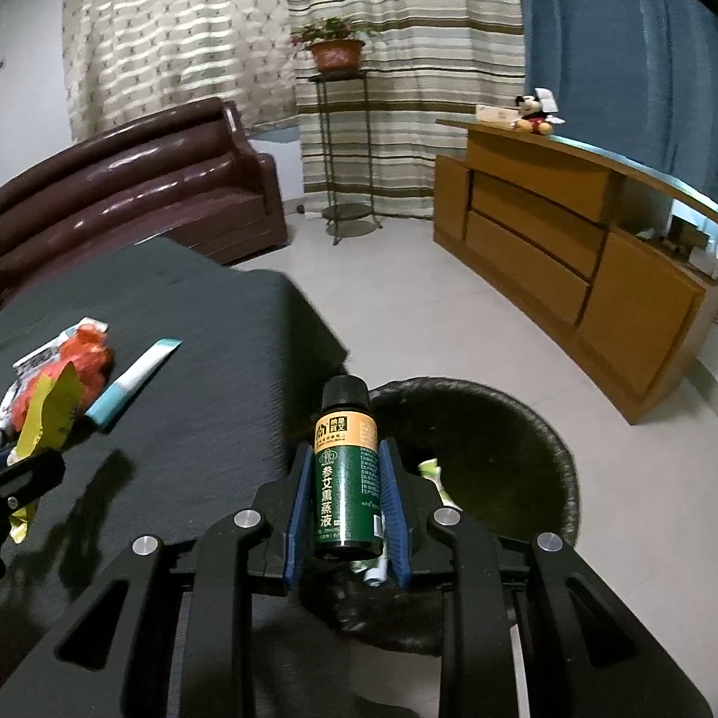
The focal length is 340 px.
Does a 0.8 cm opening suffice to grasp the green bottle at column 345, row 479 across its width?
A) No
B) Yes
Answer: A
How far is the black trash bin at column 535, row 440 from me, looking through this camera?
A) 24.8 cm
B) 13.3 cm
Answer: A
From the camera, how far is the green bottle at column 345, row 479?
A) 9.6 cm
B) 21.1 cm
C) 2.0 cm
D) 4.4 cm
Answer: A
How far from the green bottle at column 345, row 479 is the black trash bin at column 535, row 440?
A) 44.6 cm
B) 5.3 cm
C) 10.8 cm
D) 22.0 cm
Answer: D
